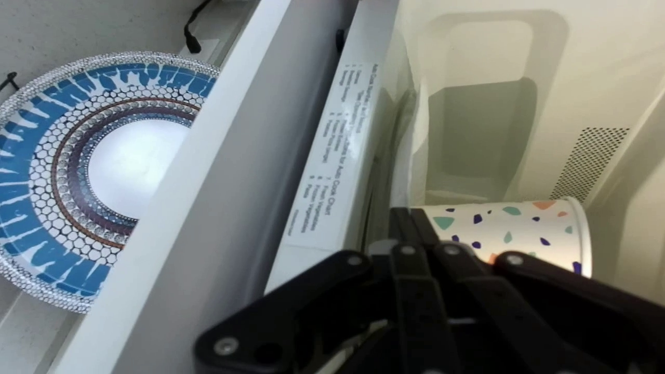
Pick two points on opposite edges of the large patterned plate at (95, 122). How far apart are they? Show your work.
Real span ≈ 36.9 cm
Edge pixels: (7, 277), (129, 52)
Span in pixels = √((129 - 7)² + (277 - 52)²) = 256 px
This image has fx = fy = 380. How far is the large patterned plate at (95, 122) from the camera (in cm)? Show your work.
Distance = focal length · real span / span in pixels = 380 · 36.9 / 256 = 54.8 cm
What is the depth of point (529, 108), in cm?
34.1
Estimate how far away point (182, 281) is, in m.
0.136
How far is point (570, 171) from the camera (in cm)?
38.2
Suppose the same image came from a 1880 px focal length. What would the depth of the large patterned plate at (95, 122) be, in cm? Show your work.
Distance = focal length · real span / span in pixels = 1880 · 36.9 / 256 = 271.0 cm
